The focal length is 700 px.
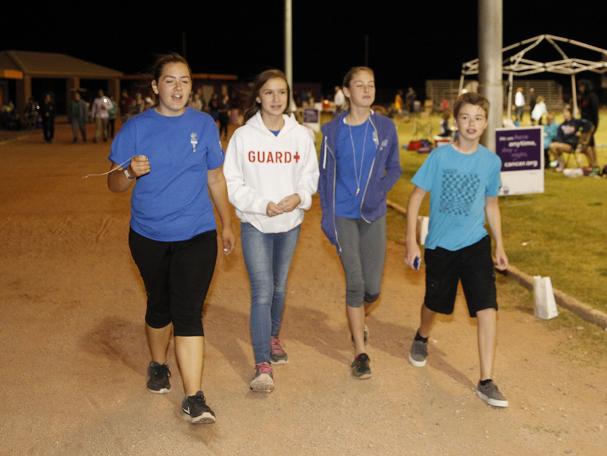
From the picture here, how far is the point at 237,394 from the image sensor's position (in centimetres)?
470

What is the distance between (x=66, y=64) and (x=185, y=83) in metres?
43.4

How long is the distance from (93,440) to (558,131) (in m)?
15.5

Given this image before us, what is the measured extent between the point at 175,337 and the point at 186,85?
5.11 feet

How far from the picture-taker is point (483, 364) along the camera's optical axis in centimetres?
465

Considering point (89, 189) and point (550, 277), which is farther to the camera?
point (89, 189)

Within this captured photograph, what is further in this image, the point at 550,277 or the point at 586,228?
the point at 586,228

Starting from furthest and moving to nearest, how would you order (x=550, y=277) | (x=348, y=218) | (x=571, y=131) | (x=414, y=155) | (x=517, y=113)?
(x=517, y=113) → (x=414, y=155) → (x=571, y=131) → (x=550, y=277) → (x=348, y=218)

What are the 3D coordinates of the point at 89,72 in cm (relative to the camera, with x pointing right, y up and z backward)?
(-1371, 995, -4467)

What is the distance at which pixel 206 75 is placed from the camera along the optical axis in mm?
55136

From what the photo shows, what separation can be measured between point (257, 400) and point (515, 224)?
7.05 meters

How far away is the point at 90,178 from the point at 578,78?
2937 inches

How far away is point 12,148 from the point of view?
80.4ft

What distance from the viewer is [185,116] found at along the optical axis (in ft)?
14.1

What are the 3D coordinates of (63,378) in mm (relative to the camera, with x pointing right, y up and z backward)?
(-1700, -1066, -4947)

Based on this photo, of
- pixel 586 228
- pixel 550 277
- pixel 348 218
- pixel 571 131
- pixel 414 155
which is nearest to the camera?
pixel 348 218

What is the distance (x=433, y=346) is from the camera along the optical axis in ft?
18.5

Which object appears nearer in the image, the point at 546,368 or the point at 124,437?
the point at 124,437

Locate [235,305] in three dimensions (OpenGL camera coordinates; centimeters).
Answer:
(-66, -75, -682)

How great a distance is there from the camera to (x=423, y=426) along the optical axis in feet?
13.8

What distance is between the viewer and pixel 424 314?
511 centimetres

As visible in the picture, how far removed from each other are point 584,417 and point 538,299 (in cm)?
202

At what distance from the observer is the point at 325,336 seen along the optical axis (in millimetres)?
5929
